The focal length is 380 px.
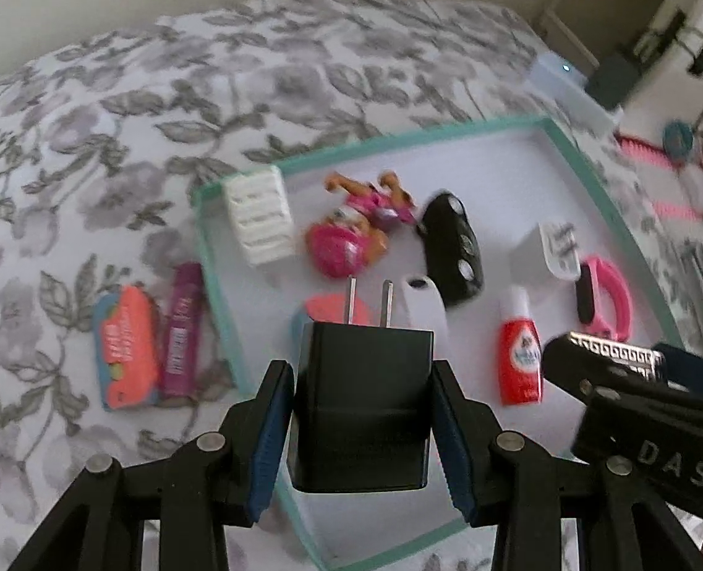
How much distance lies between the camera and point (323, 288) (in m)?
0.225

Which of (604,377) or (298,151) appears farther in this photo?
(298,151)

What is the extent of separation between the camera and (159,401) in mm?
192

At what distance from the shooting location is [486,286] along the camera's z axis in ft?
0.773

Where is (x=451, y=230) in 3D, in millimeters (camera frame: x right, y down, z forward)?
(58, -32, 214)

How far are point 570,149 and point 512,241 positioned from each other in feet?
0.352

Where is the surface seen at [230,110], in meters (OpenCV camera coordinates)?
(-0.099, -0.143, 0.277)

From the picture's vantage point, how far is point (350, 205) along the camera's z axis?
0.715ft

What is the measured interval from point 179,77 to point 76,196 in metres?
0.146

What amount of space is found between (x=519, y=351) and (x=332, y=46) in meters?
0.320

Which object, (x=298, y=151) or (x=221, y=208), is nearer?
(x=221, y=208)

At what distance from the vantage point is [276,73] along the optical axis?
0.283 metres

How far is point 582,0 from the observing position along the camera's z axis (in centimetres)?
39.0

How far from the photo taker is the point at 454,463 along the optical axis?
0.264ft

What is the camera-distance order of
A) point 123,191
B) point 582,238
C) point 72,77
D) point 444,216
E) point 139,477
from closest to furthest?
1. point 139,477
2. point 444,216
3. point 123,191
4. point 582,238
5. point 72,77

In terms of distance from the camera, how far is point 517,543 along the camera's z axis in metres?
0.048

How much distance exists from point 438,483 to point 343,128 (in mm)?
255
